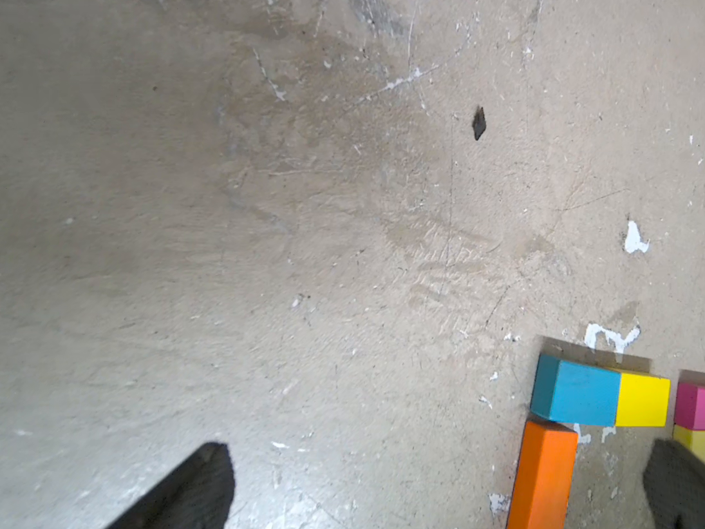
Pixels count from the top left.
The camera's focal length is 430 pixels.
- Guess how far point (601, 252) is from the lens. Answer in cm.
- It's about 24.9 cm away.
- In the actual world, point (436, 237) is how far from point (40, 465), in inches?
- I get 5.8 in.
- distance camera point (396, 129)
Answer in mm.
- Roughly 185 mm.
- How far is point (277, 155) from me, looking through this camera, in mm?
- The depth is 167 mm.
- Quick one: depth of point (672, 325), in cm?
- 28.9 cm, roughly.
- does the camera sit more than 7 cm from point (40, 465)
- yes
